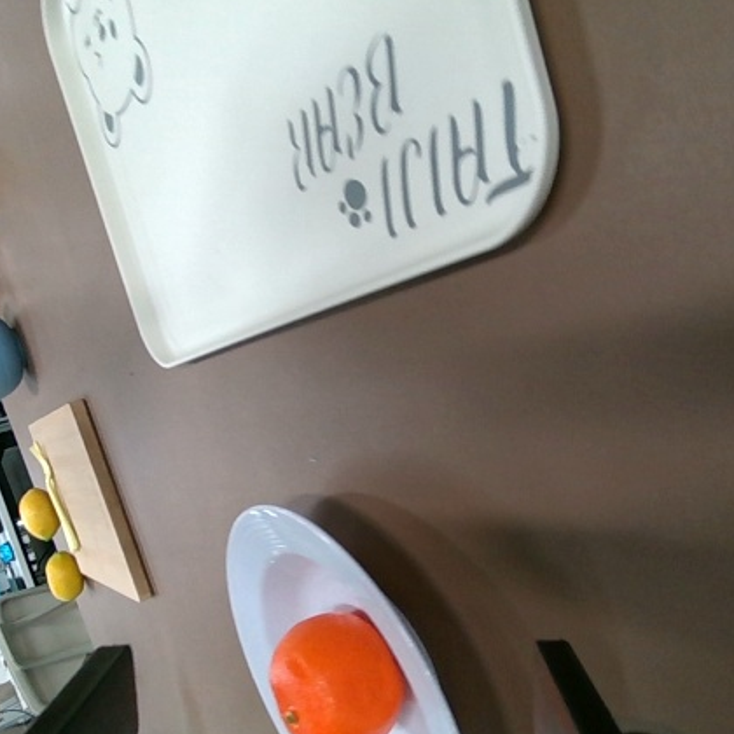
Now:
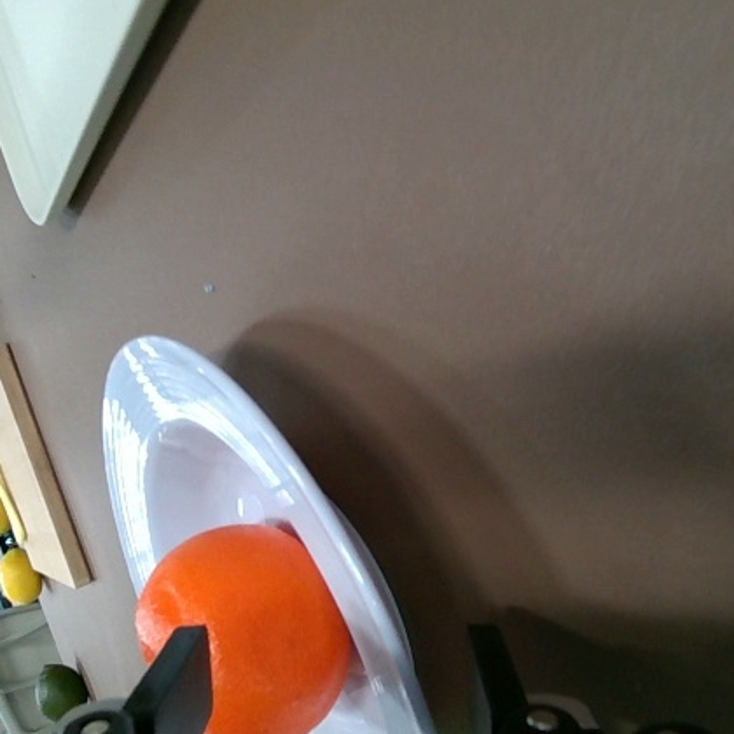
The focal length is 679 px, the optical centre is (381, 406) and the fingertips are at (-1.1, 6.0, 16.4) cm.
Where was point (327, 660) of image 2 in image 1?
[393, 701]
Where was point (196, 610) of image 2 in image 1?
[319, 676]
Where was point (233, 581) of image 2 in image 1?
[339, 657]
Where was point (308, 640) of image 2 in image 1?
[383, 690]
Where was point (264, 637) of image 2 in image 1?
[358, 690]
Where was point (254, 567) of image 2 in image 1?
[350, 647]
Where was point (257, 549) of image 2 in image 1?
[351, 635]
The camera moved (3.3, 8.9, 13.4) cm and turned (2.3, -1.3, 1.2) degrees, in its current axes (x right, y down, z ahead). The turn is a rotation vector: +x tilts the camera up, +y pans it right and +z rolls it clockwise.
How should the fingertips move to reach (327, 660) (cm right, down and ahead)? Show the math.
In image 1: (393, 701)
Lens distortion: small
With the camera's turn undone = (393, 701) rotated by (-2.3, 1.3, -1.2) degrees = (415, 734)
Parallax in x = 415 − 327 = 88 px
Pixels from centre = 415 − 381 = 34 px
Depth = (focal length × move right − pixels from centre × move ahead) / parallax = (679 × 3.3 − 34 × 13.4) / 88 = (2240.7 − 455.6) / 88 = 1785.1 / 88 = 20.3 cm
Right of the camera = (x − centre x) × depth / focal length = (327 − 381) × 20.3 / 679 = -1.6 cm
Down from the camera = (y − centre y) × depth / focal length = (660 − 406) × 20.3 / 679 = 7.6 cm
From the fingertips = (right, down, depth) − fingertips = (-1.6, 7.6, 20.3) − (-1.1, 6.0, 16.4) = (-0.5, 1.6, 3.9) cm
Between the fingers? no
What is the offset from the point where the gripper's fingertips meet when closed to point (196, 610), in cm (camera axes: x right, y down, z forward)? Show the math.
In image 1: (319, 676)
Lens distortion: small
With the camera's turn undone = (319, 676) rotated by (-2.3, 1.3, -1.2) degrees = (340, 709)
Parallax in x = 340 − 196 = 144 px
Pixels from centre = 340 − 381 = -41 px
Depth = (focal length × move right − pixels from centre × move ahead) / parallax = (679 × 3.3 − (-41) × 13.4) / 144 = (2240.7 − (-549.4)) / 144 = 2790.1 / 144 = 19.4 cm
Right of the camera = (x − centre x) × depth / focal length = (196 − 381) × 19.4 / 679 = -5.3 cm
Down from the camera = (y − centre y) × depth / focal length = (610 − 406) × 19.4 / 679 = 5.8 cm
From the fingertips = (right, down, depth) − fingertips = (-5.3, 5.8, 19.4) − (-1.1, 6.0, 16.4) = (-4.2, -0.2, 3.0) cm
Between the fingers? no
